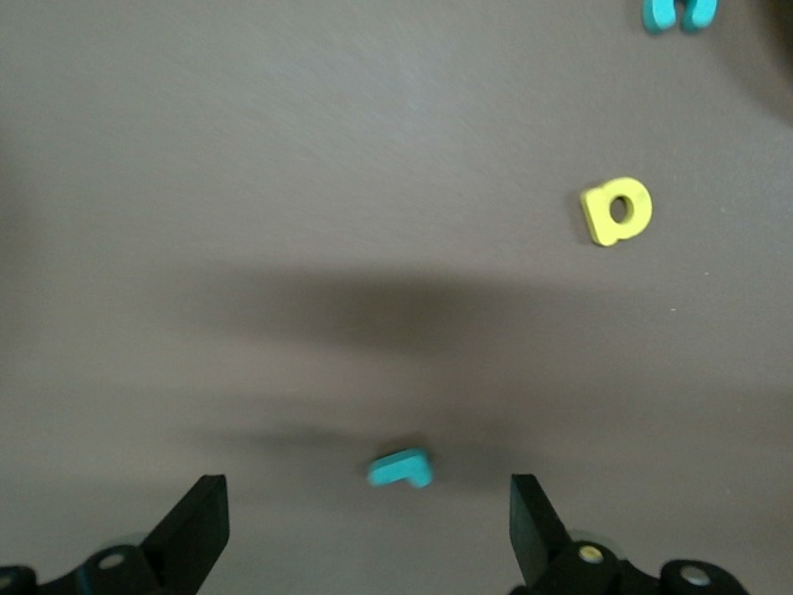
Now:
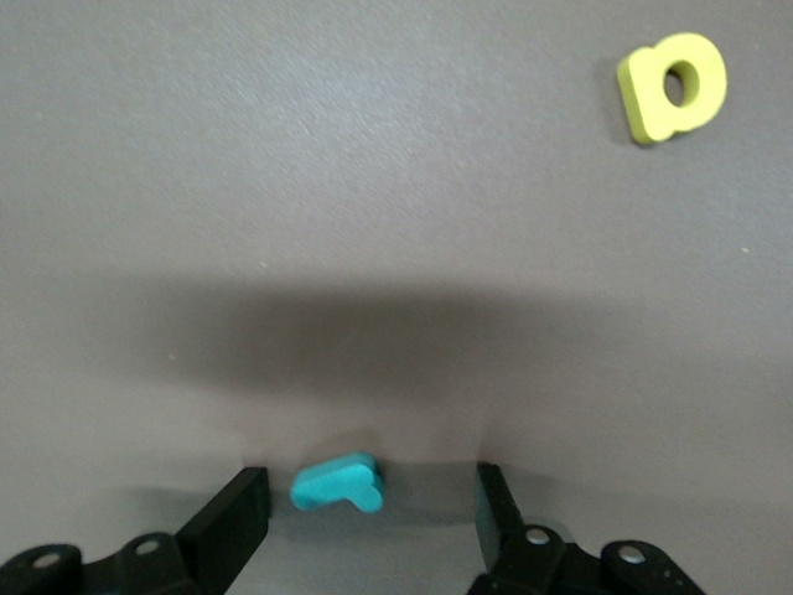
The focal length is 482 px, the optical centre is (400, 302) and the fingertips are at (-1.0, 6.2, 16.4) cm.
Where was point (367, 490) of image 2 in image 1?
[420, 473]
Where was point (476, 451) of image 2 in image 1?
[504, 438]
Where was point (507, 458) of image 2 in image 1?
[529, 446]
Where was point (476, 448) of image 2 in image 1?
[504, 435]
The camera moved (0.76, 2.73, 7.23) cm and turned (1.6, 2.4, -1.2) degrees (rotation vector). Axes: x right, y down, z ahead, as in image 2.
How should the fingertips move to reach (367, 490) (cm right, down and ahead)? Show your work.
Same point in image 1: (420, 473)
Lens distortion: small
With the camera's turn undone = (420, 473) rotated by (-1.6, -2.4, 1.2) degrees = (396, 488)
Parallax in x = 396 − 367 = 29 px
Pixels from centre = 396 − 400 = -4 px
Depth = (focal length × move right − pixels from centre × move ahead) ÷ parallax = (482 × 0.76 − (-4) × 7.23) ÷ 29 = (366.32 − (-28.92)) ÷ 29 = 395.24 ÷ 29 = 13.6 cm
Right of the camera = (x − centre x) × depth ÷ focal length = (367 − 400) × 13.6 ÷ 482 = -0.9 cm
Down from the camera = (y − centre y) × depth ÷ focal length = (490 − 302) × 13.6 ÷ 482 = 5.3 cm
From the fingertips = (right, down, depth) − fingertips = (-0.9, 5.3, 13.6) − (-1.0, 6.2, 16.4) = (0.1, -0.9, -2.8) cm
Between the fingers? maybe
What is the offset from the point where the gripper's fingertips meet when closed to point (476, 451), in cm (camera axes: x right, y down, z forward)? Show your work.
Same point in image 1: (504, 438)
Lens distortion: small, but the shift is too small to rely on once the turn is undone
Depth ≈ 14.7 cm
Right of the camera = (x − centre x) × depth ÷ focal length = (476 − 400) × 14.7 ÷ 482 = 2.3 cm
Down from the camera = (y − centre y) × depth ÷ focal length = (451 − 302) × 14.7 ÷ 482 = 4.5 cm
From the fingertips = (right, down, depth) − fingertips = (2.3, 4.5, 14.7) − (-1.0, 6.2, 16.4) = (3.3, -1.7, -1.7) cm
Between the fingers? maybe
